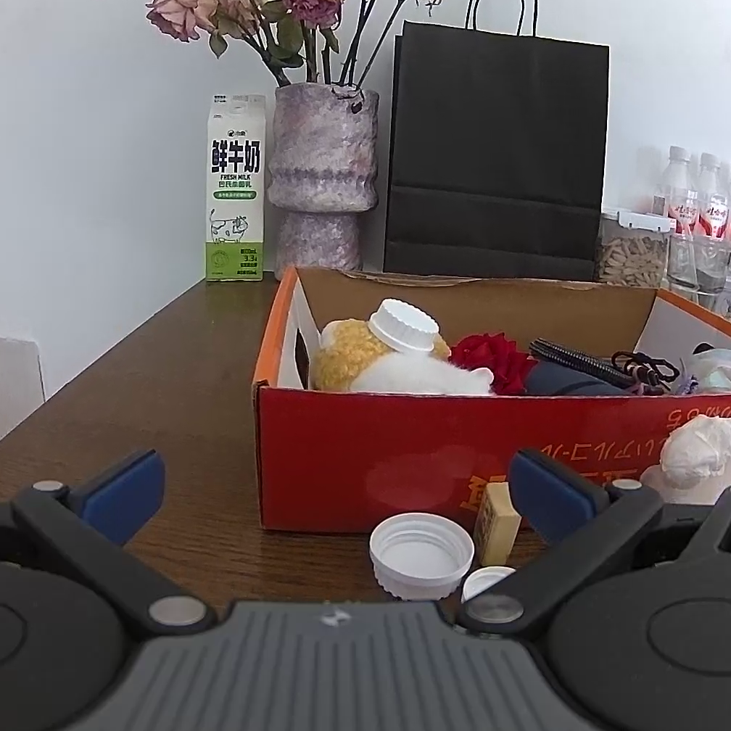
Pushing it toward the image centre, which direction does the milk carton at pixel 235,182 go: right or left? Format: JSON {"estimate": "right"}
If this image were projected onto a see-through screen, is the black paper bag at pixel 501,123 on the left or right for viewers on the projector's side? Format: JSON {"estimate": "right"}
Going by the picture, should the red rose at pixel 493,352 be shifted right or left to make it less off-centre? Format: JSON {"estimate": "left"}
